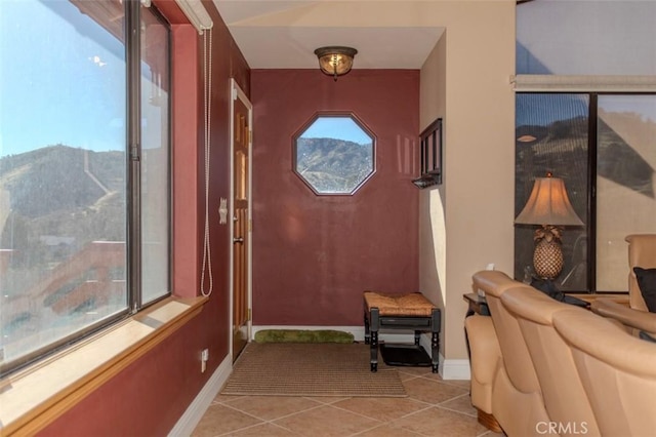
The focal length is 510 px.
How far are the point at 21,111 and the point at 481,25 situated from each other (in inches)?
126

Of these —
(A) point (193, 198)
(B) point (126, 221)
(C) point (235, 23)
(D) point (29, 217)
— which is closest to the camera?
(D) point (29, 217)

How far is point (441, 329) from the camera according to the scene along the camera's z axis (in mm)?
3926

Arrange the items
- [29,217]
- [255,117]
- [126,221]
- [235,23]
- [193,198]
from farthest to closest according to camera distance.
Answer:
1. [255,117]
2. [235,23]
3. [193,198]
4. [126,221]
5. [29,217]

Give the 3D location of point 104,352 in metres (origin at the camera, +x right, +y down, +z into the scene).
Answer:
(-0.76, 0.45, 1.75)

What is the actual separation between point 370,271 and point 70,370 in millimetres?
3531

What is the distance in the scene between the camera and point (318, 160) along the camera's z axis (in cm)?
487

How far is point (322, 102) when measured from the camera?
15.9 feet

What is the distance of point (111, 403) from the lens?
1.81m

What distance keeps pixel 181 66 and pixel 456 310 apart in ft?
8.21

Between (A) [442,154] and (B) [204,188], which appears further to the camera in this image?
(A) [442,154]

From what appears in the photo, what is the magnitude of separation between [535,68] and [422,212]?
59.2 inches

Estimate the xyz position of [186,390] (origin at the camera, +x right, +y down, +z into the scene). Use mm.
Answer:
(-755, 913, 2736)

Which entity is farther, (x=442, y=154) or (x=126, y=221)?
(x=442, y=154)

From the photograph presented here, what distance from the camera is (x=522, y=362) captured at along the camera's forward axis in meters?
2.10

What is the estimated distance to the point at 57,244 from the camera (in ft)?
5.56

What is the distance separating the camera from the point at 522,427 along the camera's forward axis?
7.19 ft

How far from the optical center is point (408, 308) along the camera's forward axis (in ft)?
12.8

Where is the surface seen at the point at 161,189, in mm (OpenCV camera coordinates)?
(-889, -156, 2748)

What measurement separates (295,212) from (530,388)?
10.1ft

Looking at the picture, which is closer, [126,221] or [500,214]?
[126,221]

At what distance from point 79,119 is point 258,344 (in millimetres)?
3206

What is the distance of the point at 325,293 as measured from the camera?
16.0 feet
